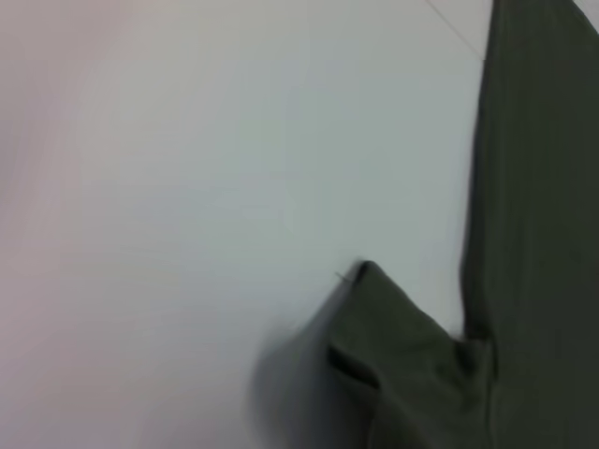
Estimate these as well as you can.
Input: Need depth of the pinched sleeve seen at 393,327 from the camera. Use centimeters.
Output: approximately 28.7 centimeters
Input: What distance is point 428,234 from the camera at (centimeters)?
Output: approximately 32.5 centimeters
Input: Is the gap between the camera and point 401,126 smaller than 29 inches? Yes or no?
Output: yes
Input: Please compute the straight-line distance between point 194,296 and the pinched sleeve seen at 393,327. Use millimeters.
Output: approximately 109 millimeters
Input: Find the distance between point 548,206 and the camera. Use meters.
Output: approximately 0.423 meters
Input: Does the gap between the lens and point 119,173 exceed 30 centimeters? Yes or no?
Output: no
